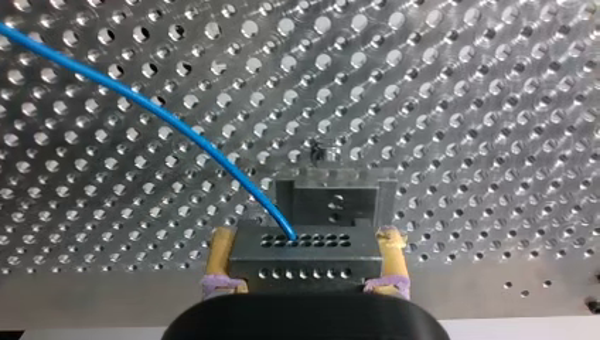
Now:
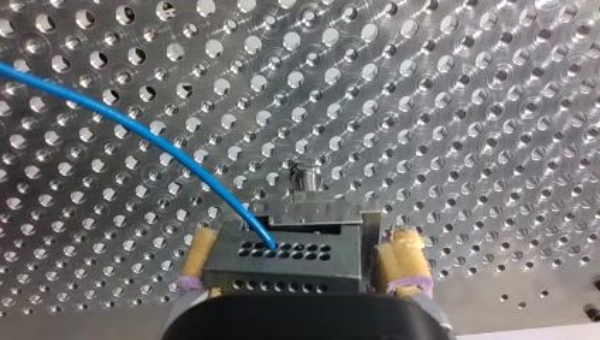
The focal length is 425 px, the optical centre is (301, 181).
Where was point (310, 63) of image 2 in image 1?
[338, 46]
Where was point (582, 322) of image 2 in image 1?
[582, 313]
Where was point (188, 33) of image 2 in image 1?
[227, 13]
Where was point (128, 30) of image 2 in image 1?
[170, 8]
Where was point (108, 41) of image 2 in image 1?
[151, 17]
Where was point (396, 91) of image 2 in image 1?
[418, 77]
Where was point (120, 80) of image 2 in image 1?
[160, 54]
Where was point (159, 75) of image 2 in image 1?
[196, 52]
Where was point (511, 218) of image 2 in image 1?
[520, 207]
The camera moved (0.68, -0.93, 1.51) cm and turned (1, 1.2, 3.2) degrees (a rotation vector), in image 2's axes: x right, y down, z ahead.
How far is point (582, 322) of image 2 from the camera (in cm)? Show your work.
Match in image 1: (582, 313)
Lens distortion: small
Corrected for the turn = (582, 313) rotated by (-1, -1.2, -3.2) degrees = (578, 304)
Disparity in y = 304 - 322 = -18 px
Pixels from centre = 304 - 181 = 123 px
Depth = (focal length * move down - pixels from centre * move ahead) / disparity = (425 * (-0.93) - 123 * 1.51) / (-18) = (-395.25 - 185.73) / (-18) = -580.98 / (-18) = 32.3 cm
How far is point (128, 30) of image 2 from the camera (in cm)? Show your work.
Match in image 1: (170, 8)
Lens distortion: small
Corrected for the turn = (170, 8) rotated by (-1, -1.2, -3.2) degrees = (152, 23)
Disparity in x = 152 - 128 = 24 px
Pixels from centre = 152 - 301 = -149 px
Depth = (focal length * move right - pixels from centre * move ahead) / disparity = (425 * 0.68 - (-149) * 1.51) / 24 = (289 - (-224.99)) / 24 = 513.99 / 24 = 21.4 cm
